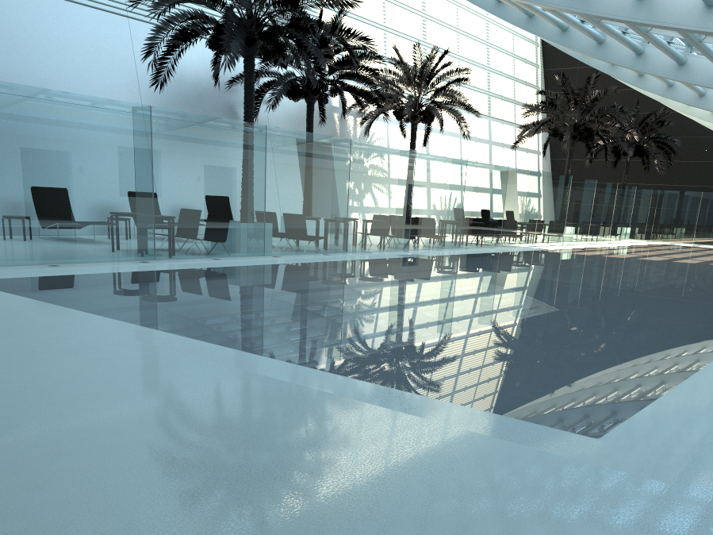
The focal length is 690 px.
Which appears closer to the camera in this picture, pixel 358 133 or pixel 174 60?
pixel 174 60

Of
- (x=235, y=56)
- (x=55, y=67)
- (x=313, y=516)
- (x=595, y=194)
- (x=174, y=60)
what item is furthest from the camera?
(x=595, y=194)

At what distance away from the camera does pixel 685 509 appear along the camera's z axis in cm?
309

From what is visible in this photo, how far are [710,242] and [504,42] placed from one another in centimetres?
1510

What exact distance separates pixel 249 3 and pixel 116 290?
7.08m

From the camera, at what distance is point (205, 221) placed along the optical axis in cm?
1402

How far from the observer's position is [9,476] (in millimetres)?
3057

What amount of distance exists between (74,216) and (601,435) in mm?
9945

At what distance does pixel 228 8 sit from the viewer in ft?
55.5

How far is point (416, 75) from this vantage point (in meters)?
26.5

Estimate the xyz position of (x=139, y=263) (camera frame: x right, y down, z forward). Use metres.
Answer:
(-3.81, -0.05, 12.41)

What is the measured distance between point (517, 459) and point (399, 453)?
0.65 m

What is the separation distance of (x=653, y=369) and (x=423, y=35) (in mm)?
28954

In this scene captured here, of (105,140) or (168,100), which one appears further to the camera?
(168,100)

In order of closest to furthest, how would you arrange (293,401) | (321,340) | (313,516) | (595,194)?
(313,516)
(293,401)
(321,340)
(595,194)

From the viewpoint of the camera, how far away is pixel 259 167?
1508 cm

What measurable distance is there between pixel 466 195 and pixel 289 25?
338 inches

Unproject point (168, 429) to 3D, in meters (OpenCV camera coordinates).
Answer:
(-1.07, 0.90, 3.83)

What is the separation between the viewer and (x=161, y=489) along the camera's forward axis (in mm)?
3006

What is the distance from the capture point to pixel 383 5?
3088cm

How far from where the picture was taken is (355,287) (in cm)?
1116

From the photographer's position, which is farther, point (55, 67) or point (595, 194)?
point (595, 194)

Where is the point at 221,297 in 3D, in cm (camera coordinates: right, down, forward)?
(-179, 40, 931)
